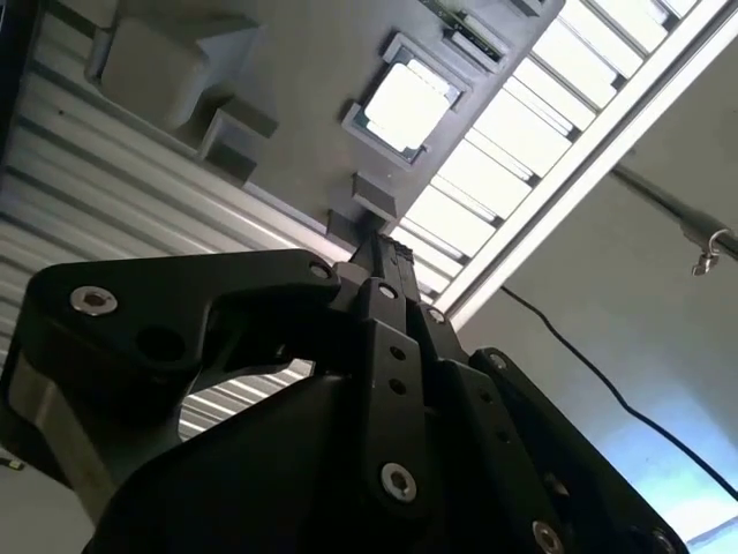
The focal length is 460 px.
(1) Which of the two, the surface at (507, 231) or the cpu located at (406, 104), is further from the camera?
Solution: It would be the surface at (507, 231).
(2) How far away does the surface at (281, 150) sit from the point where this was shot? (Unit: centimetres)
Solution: 30.9 centimetres from the camera.
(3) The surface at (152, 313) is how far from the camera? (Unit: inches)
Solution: That's 2.9 inches.
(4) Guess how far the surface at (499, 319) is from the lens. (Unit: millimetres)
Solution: Its depth is about 1448 millimetres.
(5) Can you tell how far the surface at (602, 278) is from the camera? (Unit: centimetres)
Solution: Around 136.5 centimetres.
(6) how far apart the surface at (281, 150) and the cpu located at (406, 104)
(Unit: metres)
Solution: Close to 0.089 metres.
